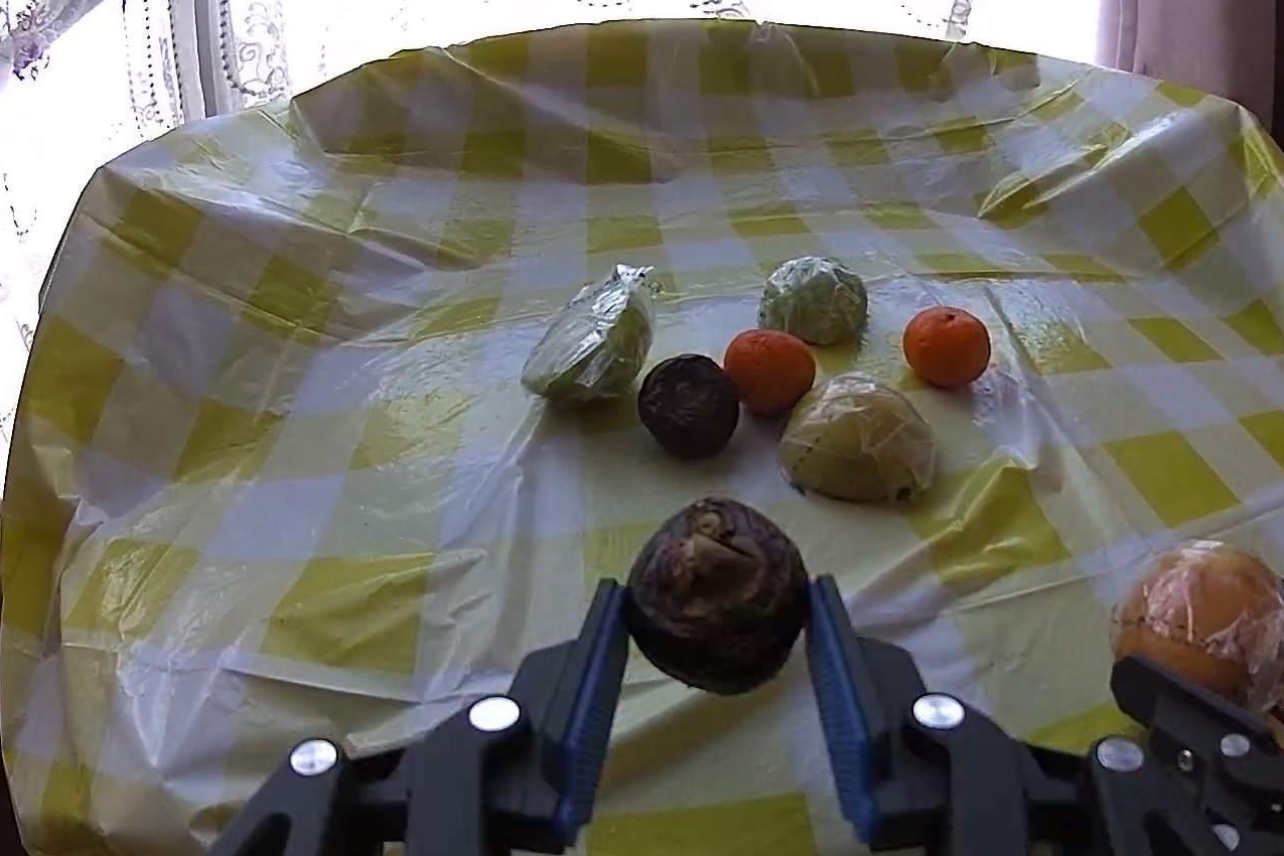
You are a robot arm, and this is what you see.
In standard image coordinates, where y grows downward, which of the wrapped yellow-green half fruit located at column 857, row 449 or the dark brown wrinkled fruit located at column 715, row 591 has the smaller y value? the wrapped yellow-green half fruit
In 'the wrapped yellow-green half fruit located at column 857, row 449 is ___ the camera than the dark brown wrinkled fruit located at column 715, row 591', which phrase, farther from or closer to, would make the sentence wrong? closer to
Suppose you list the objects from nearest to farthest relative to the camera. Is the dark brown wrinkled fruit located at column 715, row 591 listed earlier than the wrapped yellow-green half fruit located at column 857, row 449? yes
